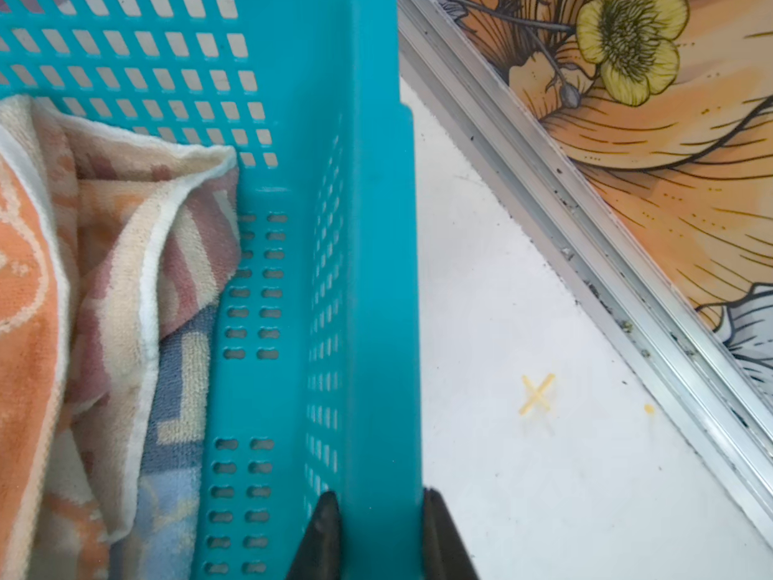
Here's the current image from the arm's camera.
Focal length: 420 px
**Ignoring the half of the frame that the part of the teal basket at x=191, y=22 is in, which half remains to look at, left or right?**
right

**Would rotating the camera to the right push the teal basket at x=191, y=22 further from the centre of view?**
yes

